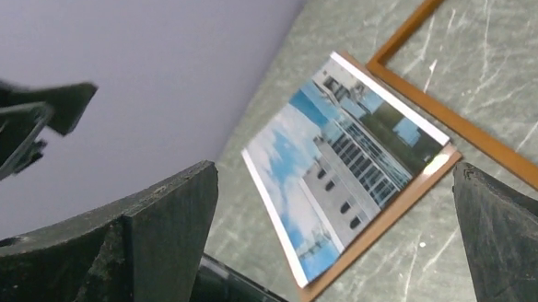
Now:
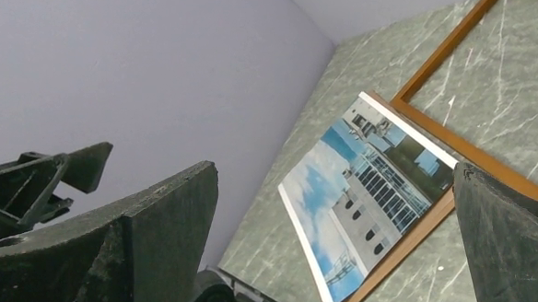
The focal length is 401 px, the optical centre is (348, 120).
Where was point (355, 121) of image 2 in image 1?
[326, 85]
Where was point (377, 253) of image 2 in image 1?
[353, 227]
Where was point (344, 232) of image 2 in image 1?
[316, 204]
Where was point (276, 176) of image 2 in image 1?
[240, 141]
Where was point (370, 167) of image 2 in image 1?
[344, 134]
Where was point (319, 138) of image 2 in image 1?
[286, 101]
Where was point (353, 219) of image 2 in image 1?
[326, 190]
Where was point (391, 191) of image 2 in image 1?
[367, 161]
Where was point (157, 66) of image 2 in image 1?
[100, 17]
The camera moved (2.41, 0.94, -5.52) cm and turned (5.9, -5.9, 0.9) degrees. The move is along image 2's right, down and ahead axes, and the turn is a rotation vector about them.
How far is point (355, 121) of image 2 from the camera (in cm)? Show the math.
In image 1: (326, 85)
Lens distortion: small
With the camera's turn undone = (326, 85) rotated by (-5.9, 5.9, -0.9) degrees = (367, 126)
Parallax in x = 367 - 355 = 12 px
Pixels from centre = 367 - 348 = 19 px
Depth = (focal length * move right - pixels from centre * move ahead) / parallax = (401 * 2.41 - 19 * (-5.52)) / 12 = (966.41 - (-104.88)) / 12 = 1071.29 / 12 = 89.3 cm
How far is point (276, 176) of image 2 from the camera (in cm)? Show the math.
In image 1: (240, 141)
Lens distortion: small
With the camera's turn undone = (240, 141) rotated by (-5.9, 5.9, -0.9) degrees = (283, 183)
Parallax in x = 283 - 276 = 7 px, too small to triangulate
Depth ≈ 98.5 cm
